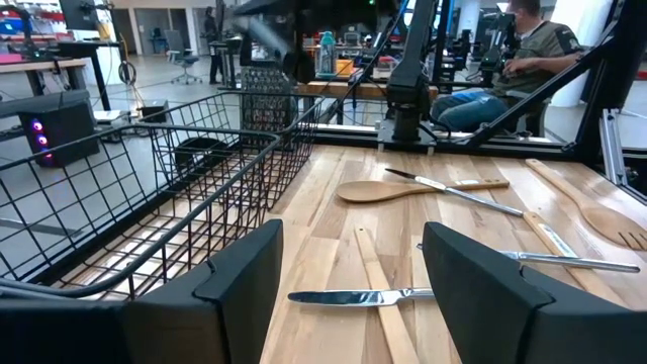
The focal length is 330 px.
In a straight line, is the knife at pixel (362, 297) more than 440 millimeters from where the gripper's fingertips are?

no

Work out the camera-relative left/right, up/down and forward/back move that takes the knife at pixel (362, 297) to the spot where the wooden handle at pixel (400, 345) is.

right by 26 millimeters, then down by 24 millimeters, then back by 46 millimeters

